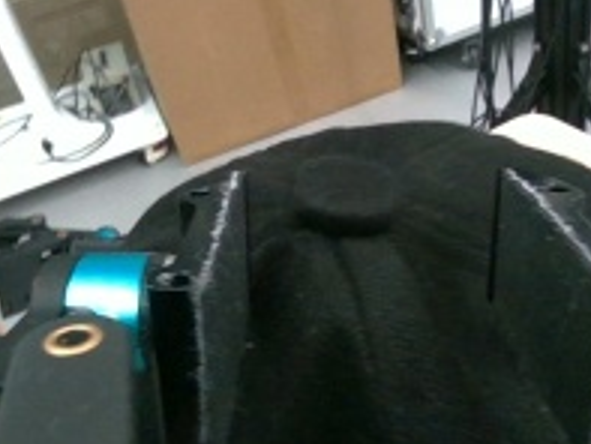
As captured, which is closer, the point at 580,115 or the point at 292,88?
the point at 580,115

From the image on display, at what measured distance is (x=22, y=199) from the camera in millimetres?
2056

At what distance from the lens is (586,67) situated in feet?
4.234

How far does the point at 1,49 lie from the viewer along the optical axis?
6.507 ft

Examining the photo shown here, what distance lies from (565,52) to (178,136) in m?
1.088

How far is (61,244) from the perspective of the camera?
1.176 feet

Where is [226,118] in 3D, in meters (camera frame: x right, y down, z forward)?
(-0.202, -0.306, 1.911)

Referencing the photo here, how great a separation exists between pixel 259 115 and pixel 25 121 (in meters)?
0.908

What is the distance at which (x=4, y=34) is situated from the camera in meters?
1.963

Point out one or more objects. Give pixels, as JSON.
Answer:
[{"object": "top button", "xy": [346, 190]}]

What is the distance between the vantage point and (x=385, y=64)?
196.3 centimetres

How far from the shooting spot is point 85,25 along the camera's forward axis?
2286mm

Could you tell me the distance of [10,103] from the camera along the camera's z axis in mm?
2506

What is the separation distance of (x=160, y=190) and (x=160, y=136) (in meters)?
0.189

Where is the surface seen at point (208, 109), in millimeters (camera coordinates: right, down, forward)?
(-251, -327, 1880)

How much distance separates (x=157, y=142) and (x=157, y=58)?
33.4 centimetres
